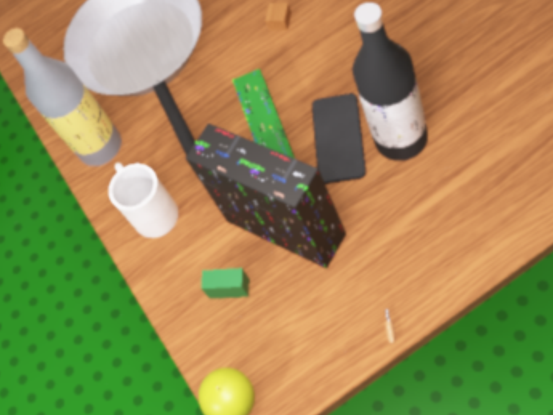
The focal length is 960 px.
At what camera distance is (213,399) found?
1222 millimetres

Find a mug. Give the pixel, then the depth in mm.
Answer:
[137,191], 1414 mm

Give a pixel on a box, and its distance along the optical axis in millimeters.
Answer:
(262,112), 1419 millimeters

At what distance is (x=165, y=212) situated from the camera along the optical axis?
4.526 feet

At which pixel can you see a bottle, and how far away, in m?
(388, 90), 1.209 m

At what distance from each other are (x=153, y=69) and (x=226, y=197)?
0.36 meters

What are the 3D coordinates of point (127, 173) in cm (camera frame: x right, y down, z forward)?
(-21.3, -4.7, 137.0)

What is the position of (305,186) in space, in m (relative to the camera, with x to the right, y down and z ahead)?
(0.034, -0.025, 1.166)

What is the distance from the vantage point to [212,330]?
1.33 m

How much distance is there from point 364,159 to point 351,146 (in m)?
0.03

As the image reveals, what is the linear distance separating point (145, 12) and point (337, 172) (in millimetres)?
470

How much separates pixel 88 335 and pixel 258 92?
3.276ft

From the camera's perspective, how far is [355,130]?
4.603ft

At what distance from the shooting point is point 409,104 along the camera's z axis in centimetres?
125.8

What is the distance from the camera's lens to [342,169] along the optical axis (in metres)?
1.38

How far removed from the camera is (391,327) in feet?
4.16

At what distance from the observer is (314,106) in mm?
1436
